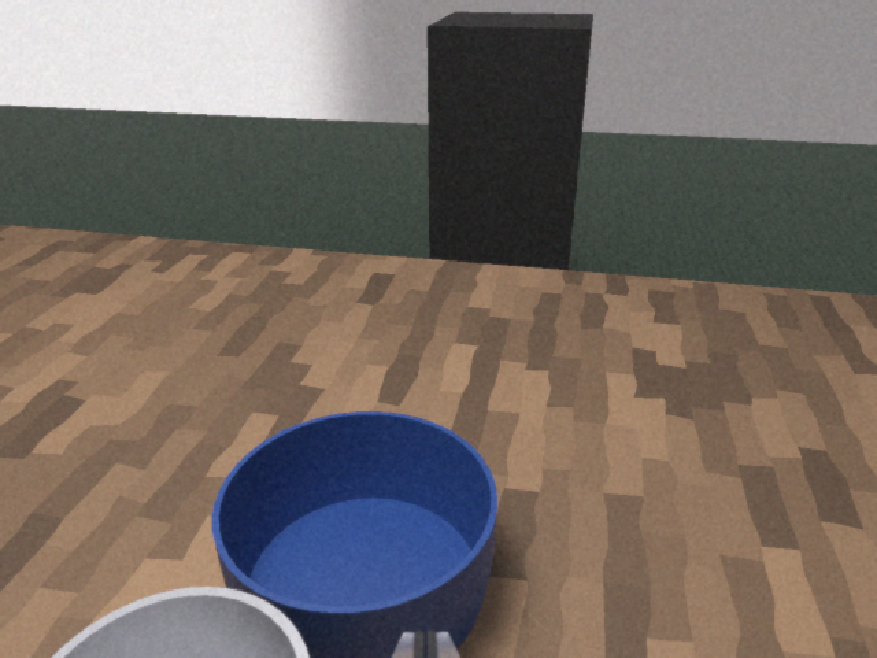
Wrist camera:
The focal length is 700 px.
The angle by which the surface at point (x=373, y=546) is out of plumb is 90°.
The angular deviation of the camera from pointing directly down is 61°.
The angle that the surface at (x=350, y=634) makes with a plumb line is 1°.
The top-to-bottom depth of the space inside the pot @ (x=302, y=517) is 5.3 cm.
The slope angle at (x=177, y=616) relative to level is 90°.
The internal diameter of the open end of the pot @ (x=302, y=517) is 11.6 cm.
